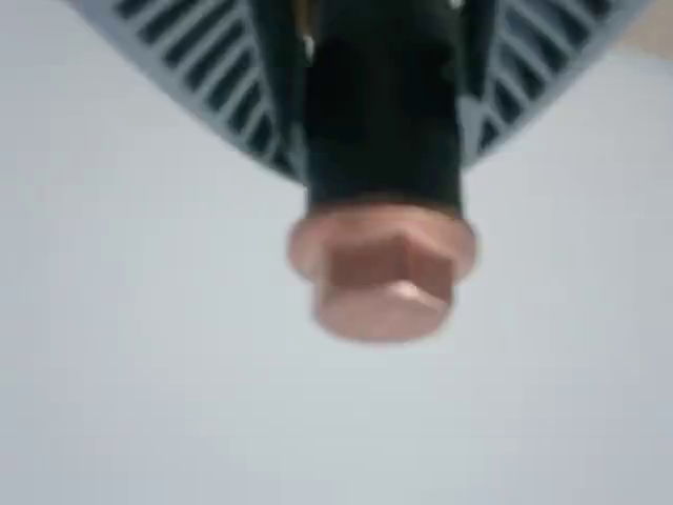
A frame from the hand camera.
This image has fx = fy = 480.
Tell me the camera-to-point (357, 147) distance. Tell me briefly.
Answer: Maybe 10.6 centimetres.
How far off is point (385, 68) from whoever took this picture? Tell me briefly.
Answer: Its depth is about 11.2 centimetres.
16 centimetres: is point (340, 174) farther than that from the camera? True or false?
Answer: False.
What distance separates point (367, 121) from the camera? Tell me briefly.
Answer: About 10.8 centimetres.
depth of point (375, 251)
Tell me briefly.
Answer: 10.1 centimetres or so.
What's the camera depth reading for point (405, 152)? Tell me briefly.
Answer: Somewhere near 10.4 centimetres.
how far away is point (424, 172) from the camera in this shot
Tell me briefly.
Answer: That's 10.2 centimetres.
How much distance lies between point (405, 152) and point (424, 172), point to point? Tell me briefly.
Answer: About 0.6 centimetres.
